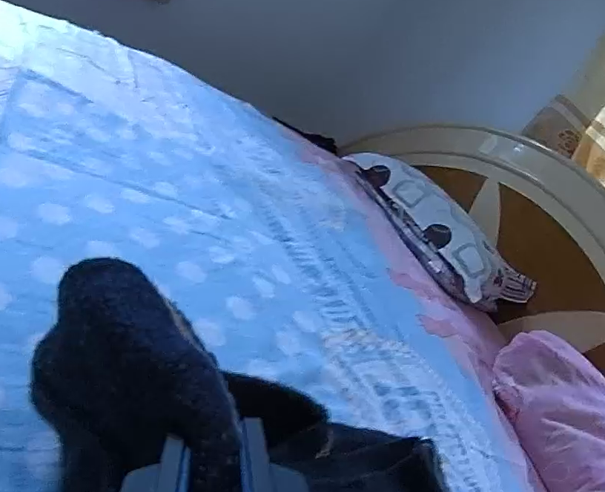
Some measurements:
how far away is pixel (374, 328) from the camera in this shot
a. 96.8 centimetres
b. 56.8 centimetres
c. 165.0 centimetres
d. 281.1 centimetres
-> b.
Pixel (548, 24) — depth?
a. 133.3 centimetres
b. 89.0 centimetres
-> a.
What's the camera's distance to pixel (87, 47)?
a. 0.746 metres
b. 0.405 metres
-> a.
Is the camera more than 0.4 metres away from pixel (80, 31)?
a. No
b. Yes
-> b.
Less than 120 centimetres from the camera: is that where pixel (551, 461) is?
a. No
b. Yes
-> b.
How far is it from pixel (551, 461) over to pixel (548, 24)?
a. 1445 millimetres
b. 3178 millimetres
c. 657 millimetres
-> a.
